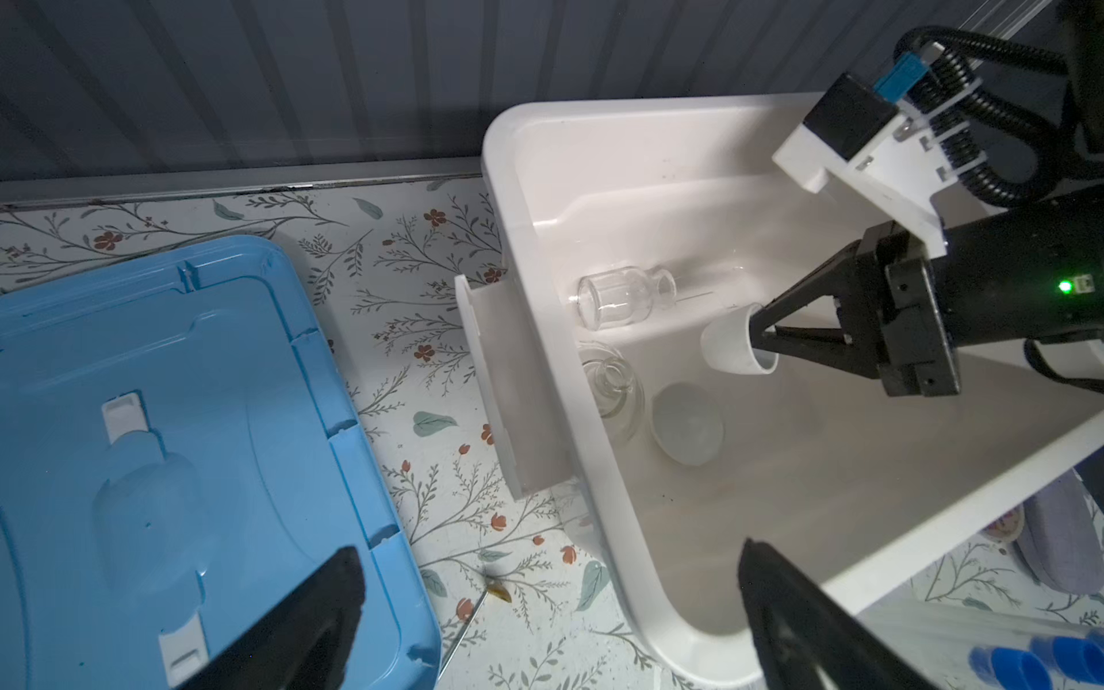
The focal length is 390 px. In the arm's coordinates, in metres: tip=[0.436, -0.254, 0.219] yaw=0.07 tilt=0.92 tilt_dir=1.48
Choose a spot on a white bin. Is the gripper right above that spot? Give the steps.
White bin: at (537, 150)
Where the gripper would land: (487, 552)
Gap right in the image: about 0.001 m
Gap up in the image: about 0.177 m
Image right, in the arm's axes = (cos(yaw), sin(yaw)) = (cos(0.07), sin(0.07)) = (0.998, 0.070)
Image up, in the arm's axes = (-sin(yaw), cos(yaw)) = (-0.070, 0.998)
Move = gap right * image right + gap up * image up = 0.001 * (0.998, 0.070) + 0.177 * (-0.070, 0.998) = (-0.011, 0.177) m
New position = tip + move = (0.436, -0.254) + (-0.011, 0.177) = (0.425, -0.077) m
Length of the move = sqrt((-0.011)^2 + 0.177^2) = 0.177 m
Lined up (within 0.02 m)? 0.177 >= 0.02, so no
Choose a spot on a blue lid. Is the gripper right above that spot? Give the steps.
Blue lid: at (179, 418)
Where the gripper would land: (487, 552)
Gap right in the image: about -0.208 m
Gap up in the image: about 0.077 m
Image right, in the arm's axes = (cos(yaw), sin(yaw)) = (cos(0.07), sin(0.07)) = (0.998, 0.070)
Image up, in the arm's axes = (-sin(yaw), cos(yaw)) = (-0.070, 0.998)
Move = gap right * image right + gap up * image up = -0.208 * (0.998, 0.070) + 0.077 * (-0.070, 0.998) = (-0.213, 0.062) m
New position = tip + move = (0.436, -0.254) + (-0.213, 0.062) = (0.223, -0.192) m
Length of the move = sqrt((-0.213)^2 + 0.062^2) = 0.222 m
Lined up (within 0.02 m)? 0.222 >= 0.02, so no
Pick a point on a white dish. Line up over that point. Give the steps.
White dish: at (686, 429)
Where the gripper would land: (487, 552)
Gap right in the image: about 0.156 m
Gap up in the image: about 0.084 m
Image right, in the arm's axes = (cos(yaw), sin(yaw)) = (cos(0.07), sin(0.07)) = (0.998, 0.070)
Image up, in the arm's axes = (-sin(yaw), cos(yaw)) = (-0.070, 0.998)
Move = gap right * image right + gap up * image up = 0.156 * (0.998, 0.070) + 0.084 * (-0.070, 0.998) = (0.150, 0.095) m
New position = tip + move = (0.436, -0.254) + (0.150, 0.095) = (0.586, -0.159) m
Length of the move = sqrt(0.150^2 + 0.095^2) = 0.178 m
Already lined up (within 0.02 m)? 0.178 >= 0.02, so no
